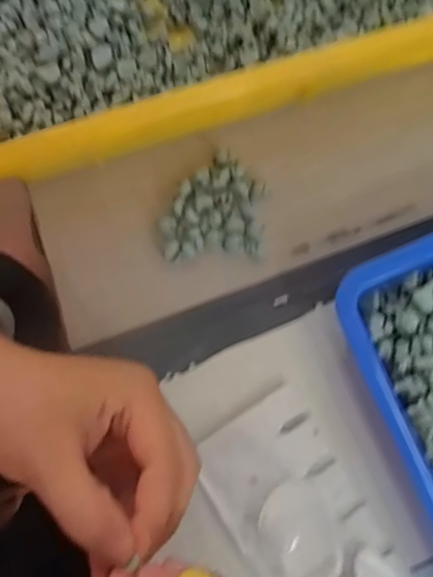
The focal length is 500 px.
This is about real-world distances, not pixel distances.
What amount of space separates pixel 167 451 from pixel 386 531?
0.433ft

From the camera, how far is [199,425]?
0.276 m

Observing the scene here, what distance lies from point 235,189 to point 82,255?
0.309ft

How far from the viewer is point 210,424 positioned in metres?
0.276

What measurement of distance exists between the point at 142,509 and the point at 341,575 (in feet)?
0.399

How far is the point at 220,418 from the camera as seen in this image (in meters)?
0.276

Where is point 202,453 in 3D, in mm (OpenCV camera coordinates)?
(-7, 80, 276)

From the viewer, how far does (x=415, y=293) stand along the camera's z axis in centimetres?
26.0

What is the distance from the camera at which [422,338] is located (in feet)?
0.835

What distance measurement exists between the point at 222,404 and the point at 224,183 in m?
0.119

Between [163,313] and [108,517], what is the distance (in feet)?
0.349

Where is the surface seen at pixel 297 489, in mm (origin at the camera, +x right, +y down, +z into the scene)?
(41, 97, 274)

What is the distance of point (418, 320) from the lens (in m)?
0.257

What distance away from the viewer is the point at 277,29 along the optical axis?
0.904 feet

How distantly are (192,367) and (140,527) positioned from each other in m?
0.089

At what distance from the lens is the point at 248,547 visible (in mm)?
276

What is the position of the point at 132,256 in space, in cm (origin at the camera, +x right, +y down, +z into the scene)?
(-4.7, -2.2, 28.7)

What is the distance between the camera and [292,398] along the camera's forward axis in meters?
0.277
